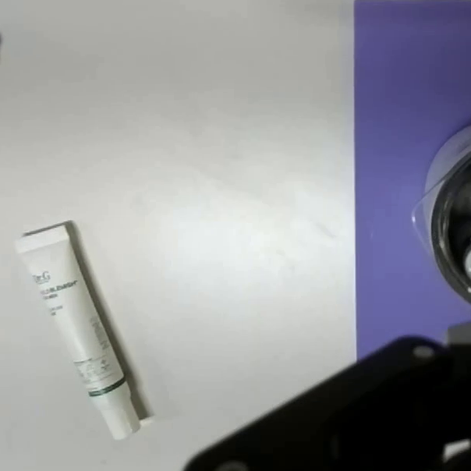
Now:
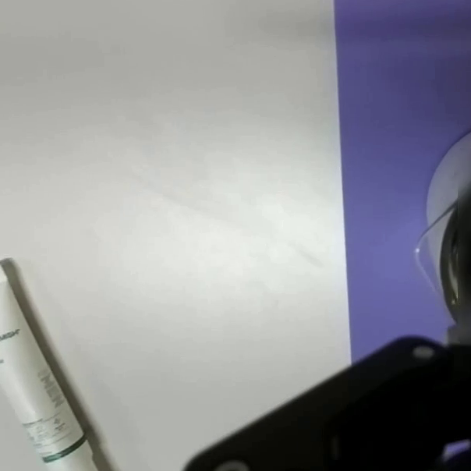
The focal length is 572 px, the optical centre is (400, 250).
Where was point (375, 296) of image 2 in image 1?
[378, 265]
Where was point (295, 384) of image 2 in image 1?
[306, 339]
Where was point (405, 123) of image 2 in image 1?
[409, 119]
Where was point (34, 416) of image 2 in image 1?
[85, 356]
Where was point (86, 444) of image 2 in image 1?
[125, 385]
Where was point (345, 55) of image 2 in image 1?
[361, 60]
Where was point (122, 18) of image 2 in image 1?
[177, 22]
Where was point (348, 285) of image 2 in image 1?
[355, 255]
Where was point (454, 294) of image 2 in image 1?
[442, 253]
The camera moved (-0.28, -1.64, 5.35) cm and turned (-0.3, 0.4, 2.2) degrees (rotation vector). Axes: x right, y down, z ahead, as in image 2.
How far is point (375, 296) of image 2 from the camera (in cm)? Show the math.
Same point in image 1: (378, 265)
Lens distortion: small
Without the rotation = (378, 265) rotated by (0.3, -0.4, -2.2) degrees = (375, 263)
Shift in y = 263 − 296 = -33 px
Pixels from centre = 263 − 250 = 13 px
Depth = (focal length × move down − pixels from centre × move ahead) / shift = (572 × (-1.64) − 13 × 5.35) / (-33) = (-938.08 − 69.55) / (-33) = -1007.63 / (-33) = 30.5 cm
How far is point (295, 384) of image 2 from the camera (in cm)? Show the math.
Same point in image 1: (306, 339)
Lens distortion: small
Without the rotation = (306, 339) rotated by (0.3, -0.4, -2.2) degrees = (305, 340)
Shift in y = 340 − 384 = -44 px
Pixels from centre = 340 − 250 = 90 px
Depth = (focal length × move down − pixels from centre × move ahead) / shift = (572 × (-1.64) − 90 × 5.35) / (-44) = (-938.08 − 481.5) / (-44) = -1419.58 / (-44) = 32.3 cm
